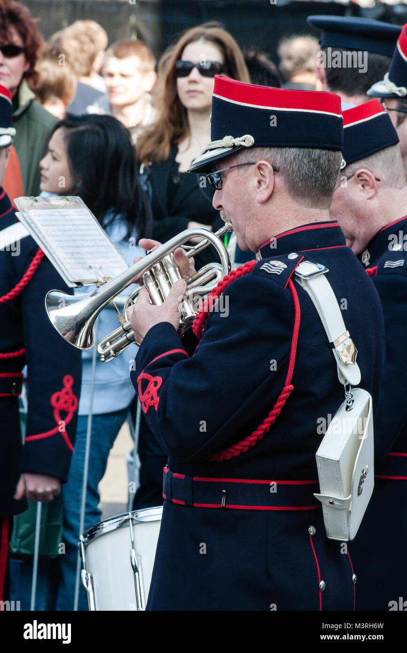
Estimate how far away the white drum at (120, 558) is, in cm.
573.8
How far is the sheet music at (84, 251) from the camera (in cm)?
491.4
